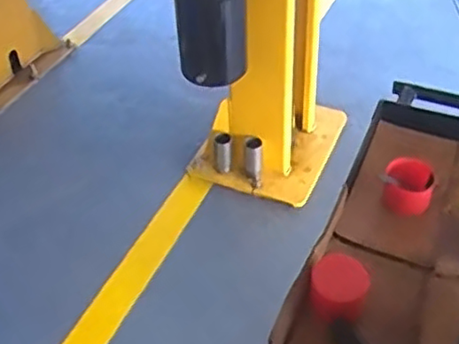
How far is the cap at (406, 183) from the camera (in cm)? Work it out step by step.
Opposite edges: (409, 157), (409, 216)
Actual size: about 8.1 cm
Size in the image = 216 - 157 = 59 px
Focal length: about 650 px
Depth = focal length * actual size / size in the image = 650 * 8.1 / 59 = 89.2 cm
